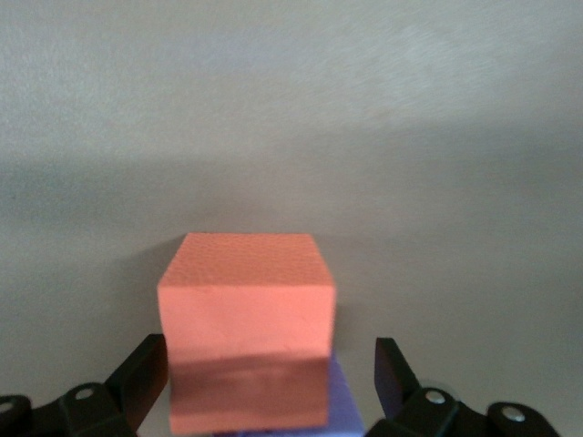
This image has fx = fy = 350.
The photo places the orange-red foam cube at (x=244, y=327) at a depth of 119 millimeters.
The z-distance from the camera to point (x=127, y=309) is 175 millimeters.
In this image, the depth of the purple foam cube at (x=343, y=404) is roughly 149 millimeters.
